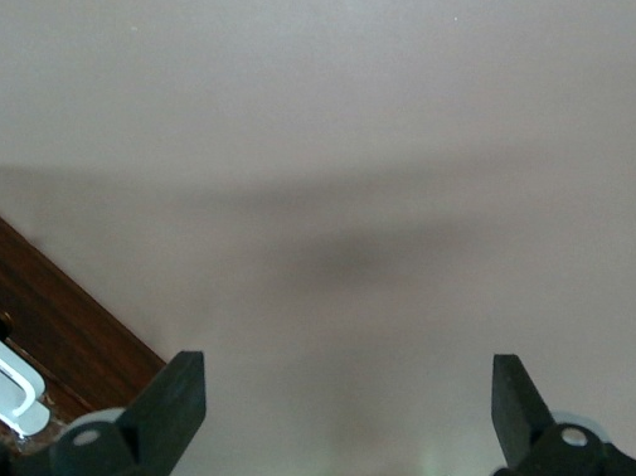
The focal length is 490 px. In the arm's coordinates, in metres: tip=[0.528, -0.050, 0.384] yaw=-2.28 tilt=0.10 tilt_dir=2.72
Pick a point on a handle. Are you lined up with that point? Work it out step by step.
Handle: pixel (6, 388)
Spot straight below the gripper: (358, 137)
Gap right in the picture ≈ -0.303 m
Gap up in the picture ≈ -0.186 m
Picture right, in the arm's axes = (cos(yaw), sin(yaw)) = (cos(-2.28), sin(-2.28)) = (-0.651, -0.759)
Picture up, in the arm's axes = (-sin(yaw), cos(yaw)) = (0.759, -0.651)
Move = gap right × picture right + gap up × picture up = -0.303 × (-0.651, -0.759) + (-0.186) × (0.759, -0.651) = (0.056, 0.351) m
New position = tip + move = (0.528, -0.050) + (0.056, 0.351) = (0.584, 0.301) m
Length of the move = √(0.056² + 0.351²) = 0.355 m
Lined up (within 0.02 m)? 0.355 ≥ 0.02, so no
